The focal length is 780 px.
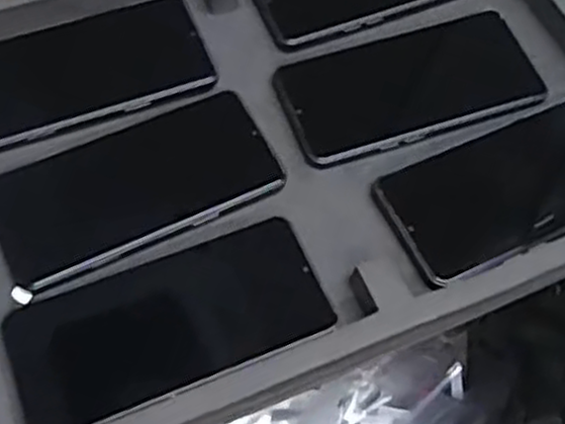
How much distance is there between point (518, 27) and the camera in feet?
1.73

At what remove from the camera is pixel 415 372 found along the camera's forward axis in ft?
2.45

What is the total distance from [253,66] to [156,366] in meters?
0.21

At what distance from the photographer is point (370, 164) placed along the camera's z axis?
47.6 cm

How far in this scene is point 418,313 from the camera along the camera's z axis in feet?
1.35

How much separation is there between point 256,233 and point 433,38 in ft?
0.63

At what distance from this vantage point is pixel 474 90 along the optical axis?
502 millimetres

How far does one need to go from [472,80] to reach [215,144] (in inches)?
6.85

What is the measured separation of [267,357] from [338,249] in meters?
0.08

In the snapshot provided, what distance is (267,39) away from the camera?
510 mm

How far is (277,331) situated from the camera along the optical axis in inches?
16.15

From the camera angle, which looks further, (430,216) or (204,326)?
(430,216)

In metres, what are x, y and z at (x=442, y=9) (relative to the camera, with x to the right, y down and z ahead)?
(0.108, -0.138, 0.527)

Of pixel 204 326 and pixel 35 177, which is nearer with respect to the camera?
pixel 204 326

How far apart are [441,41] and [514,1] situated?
60 mm

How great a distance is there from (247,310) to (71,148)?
0.15 meters

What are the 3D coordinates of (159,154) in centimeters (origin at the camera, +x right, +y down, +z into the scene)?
(-7.5, -3.5, 46.8)

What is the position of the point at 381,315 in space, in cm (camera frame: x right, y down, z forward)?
(5.1, 5.3, 41.1)

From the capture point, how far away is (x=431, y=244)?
444mm

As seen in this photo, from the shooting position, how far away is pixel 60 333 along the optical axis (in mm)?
401
